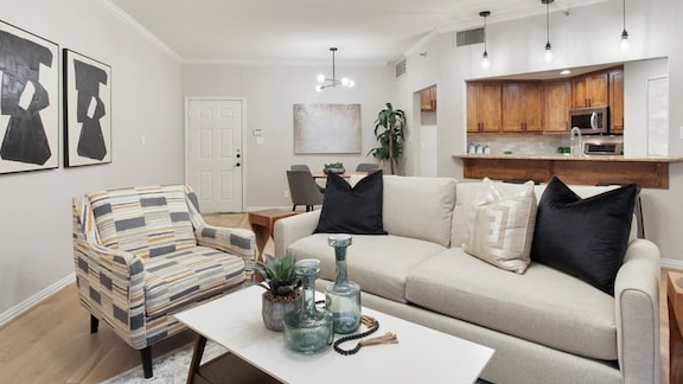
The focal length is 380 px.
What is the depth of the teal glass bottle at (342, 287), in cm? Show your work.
Edges: (341, 233), (344, 336)
Physical size ~ 38.7 cm
Apparent size = sqrt((344 - 341)**2 + (336 - 233)**2) = 103 px
Depth = focal length * physical size / apparent size = 380 * 38.7 / 103 = 142.8 cm
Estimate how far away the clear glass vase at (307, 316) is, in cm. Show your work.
Edges: (308, 258), (308, 354)
Physical size ~ 33.7 cm
Apparent size = 354 - 258 = 96 px
Depth = focal length * physical size / apparent size = 380 * 33.7 / 96 = 133.4 cm
